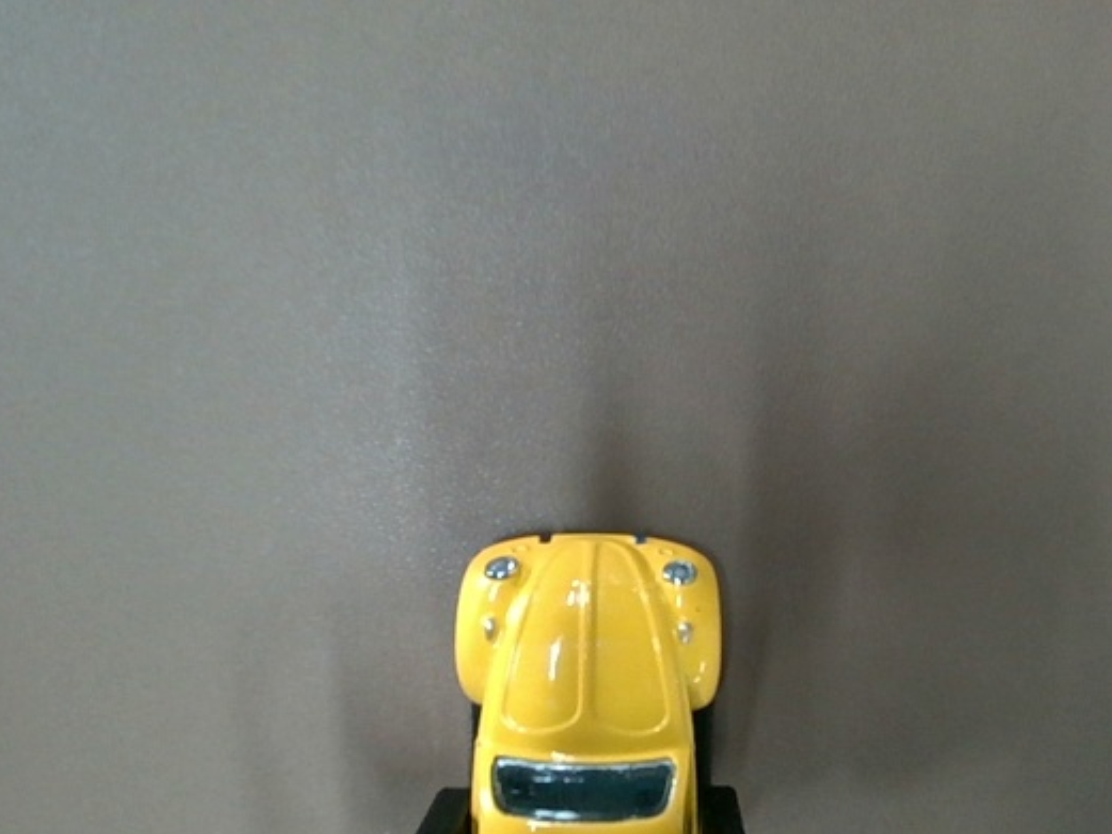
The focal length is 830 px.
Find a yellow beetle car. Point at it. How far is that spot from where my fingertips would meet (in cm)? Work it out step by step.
Where the fingertips would meet: at (584, 831), depth ≈ 16.4 cm
Yellow beetle car: at (583, 632), depth ≈ 14.1 cm
Ahead = object depth − fingertip depth = 14.1 − 16.4 = -2.3 cm
Right of the fingertips ≈ 0.1 cm
Down from the fingertips ≈ -4.3 cm
Distance = √(ahead² + right² + down²) = √((-2.3)² + 0.1² + (-4.3)²) = 4.9 cm
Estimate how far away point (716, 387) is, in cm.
15.5
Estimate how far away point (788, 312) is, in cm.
15.4
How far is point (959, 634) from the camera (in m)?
0.161
